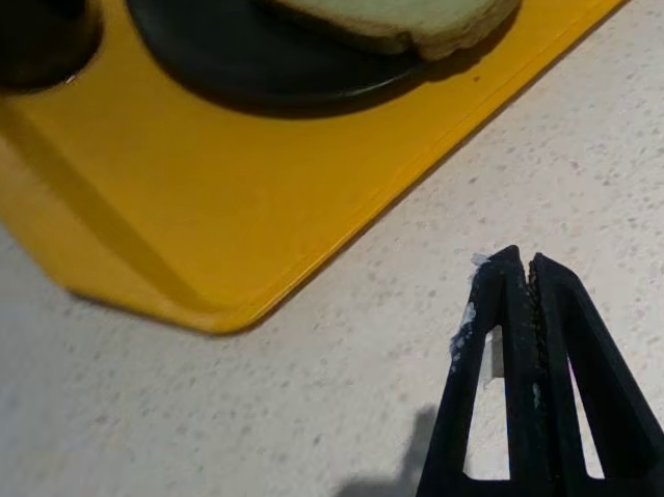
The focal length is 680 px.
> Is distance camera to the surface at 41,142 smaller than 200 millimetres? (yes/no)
no
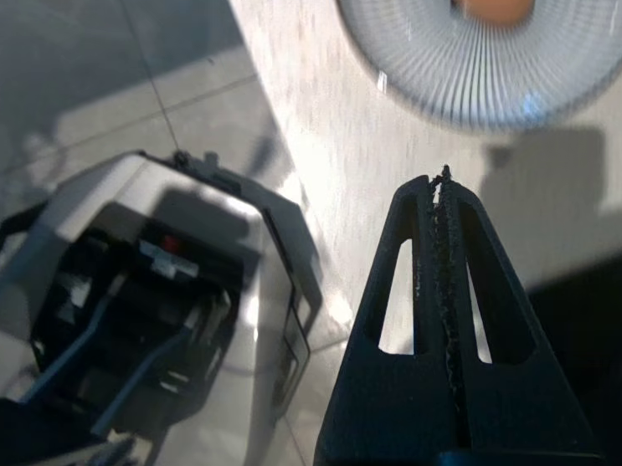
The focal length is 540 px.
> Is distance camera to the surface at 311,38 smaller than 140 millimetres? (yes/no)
no
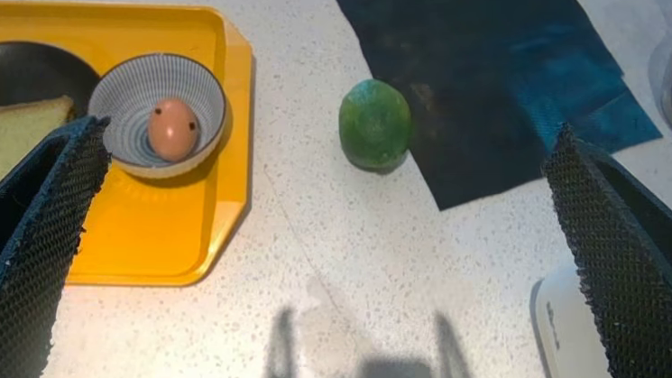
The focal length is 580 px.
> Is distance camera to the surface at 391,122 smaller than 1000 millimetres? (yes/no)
yes
